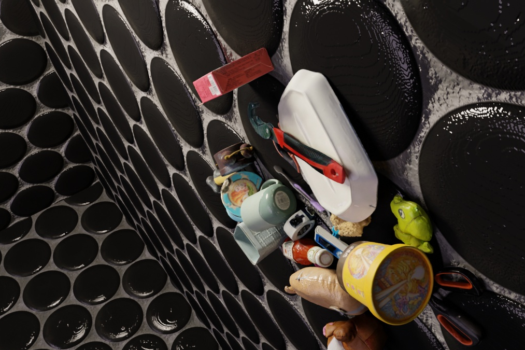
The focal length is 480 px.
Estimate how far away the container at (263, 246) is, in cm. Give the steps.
Edges: (243, 253), (281, 224)
Physical span across the view ≈ 11.0 cm
Span in the image = √((281 - 243)² + (253 - 224)²) = 48 px
Distance from the camera = focal length · physical span / span in the image = 480 · 11.0 / 48 = 110.0 cm
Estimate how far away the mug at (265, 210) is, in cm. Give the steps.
Edges: (240, 207), (297, 207)
Physical span across the view ≈ 12.2 cm
Span in the image = 297 - 240 = 57 px
Distance from the camera = focal length · physical span / span in the image = 480 · 12.2 / 57 = 102.7 cm
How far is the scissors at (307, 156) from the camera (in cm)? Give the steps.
Edges: (274, 127), (329, 216)
Physical span across the view ≈ 20.5 cm
Span in the image = √((329 - 274)² + (216 - 127)²) = 105 px
Distance from the camera = focal length · physical span / span in the image = 480 · 20.5 / 105 = 93.7 cm
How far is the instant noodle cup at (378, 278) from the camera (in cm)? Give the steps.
Edges: (337, 280), (433, 280)
Physical span across the view ≈ 15.0 cm
Span in the image = 433 - 337 = 96 px
Distance from the camera = focal length · physical span / span in the image = 480 · 15.0 / 96 = 75.0 cm
